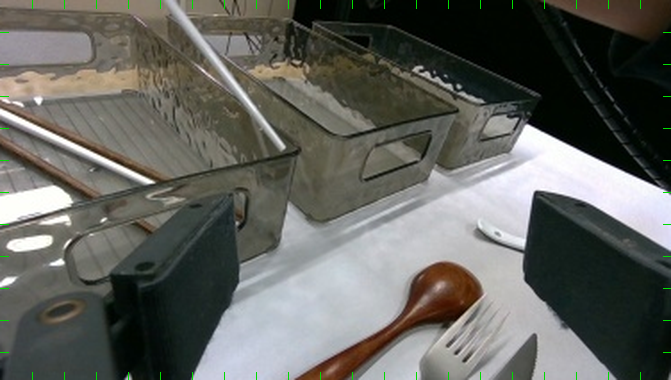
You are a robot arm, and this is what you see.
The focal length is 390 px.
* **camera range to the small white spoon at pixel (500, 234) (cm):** 32.2
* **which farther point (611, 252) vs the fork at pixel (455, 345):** fork at pixel (455, 345)
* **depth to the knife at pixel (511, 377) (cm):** 21.5
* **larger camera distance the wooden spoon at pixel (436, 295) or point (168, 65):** point (168, 65)
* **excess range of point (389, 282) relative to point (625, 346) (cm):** 18.8
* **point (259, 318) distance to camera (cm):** 21.5
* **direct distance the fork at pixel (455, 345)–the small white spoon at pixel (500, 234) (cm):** 13.0
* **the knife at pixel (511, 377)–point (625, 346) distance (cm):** 17.1
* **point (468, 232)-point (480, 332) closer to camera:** point (480, 332)
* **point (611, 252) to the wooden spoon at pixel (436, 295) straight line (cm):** 17.4
